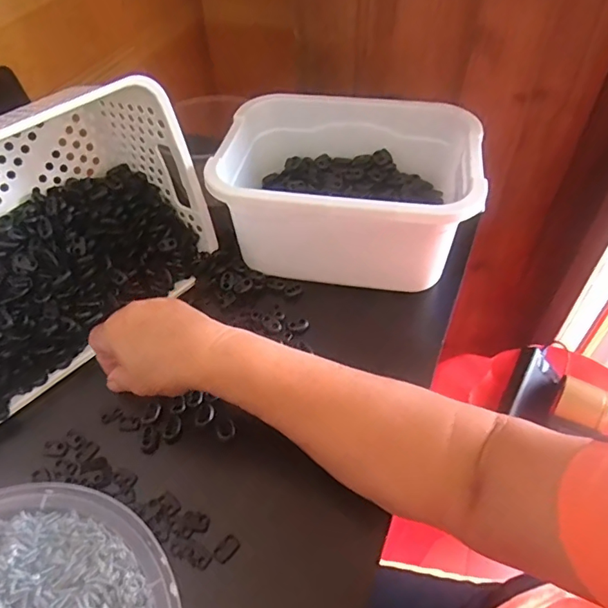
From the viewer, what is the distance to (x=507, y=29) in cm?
57.8

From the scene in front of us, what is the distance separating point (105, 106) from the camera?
0.478 meters

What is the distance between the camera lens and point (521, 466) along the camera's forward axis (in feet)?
0.934

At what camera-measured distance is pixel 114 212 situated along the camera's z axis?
0.489 meters

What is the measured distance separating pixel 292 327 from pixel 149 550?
22.0 cm

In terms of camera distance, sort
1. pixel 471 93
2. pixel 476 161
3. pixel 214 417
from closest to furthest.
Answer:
1. pixel 214 417
2. pixel 476 161
3. pixel 471 93

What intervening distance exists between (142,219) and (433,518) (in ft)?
1.250

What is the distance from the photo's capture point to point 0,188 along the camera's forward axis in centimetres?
45.6

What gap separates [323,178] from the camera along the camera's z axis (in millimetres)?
556

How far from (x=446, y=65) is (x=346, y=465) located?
20.54 inches

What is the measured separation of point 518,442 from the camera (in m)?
0.298

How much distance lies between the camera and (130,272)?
0.486 m

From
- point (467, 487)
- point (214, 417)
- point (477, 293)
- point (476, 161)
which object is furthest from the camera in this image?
point (477, 293)

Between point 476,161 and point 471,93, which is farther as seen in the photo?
point 471,93

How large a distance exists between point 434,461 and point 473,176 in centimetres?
25.5

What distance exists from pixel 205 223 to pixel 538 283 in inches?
21.11

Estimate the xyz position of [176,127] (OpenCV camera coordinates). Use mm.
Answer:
(-114, -158, 442)

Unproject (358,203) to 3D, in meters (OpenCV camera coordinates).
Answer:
(0.045, -0.083, 0.409)

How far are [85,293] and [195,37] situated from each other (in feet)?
1.959

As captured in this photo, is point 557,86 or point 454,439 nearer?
point 454,439

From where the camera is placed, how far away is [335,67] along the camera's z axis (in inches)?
25.43

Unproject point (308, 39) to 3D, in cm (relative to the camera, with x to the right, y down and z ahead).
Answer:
(0.5, -33.5, 62.7)

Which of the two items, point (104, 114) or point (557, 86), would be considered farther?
point (557, 86)
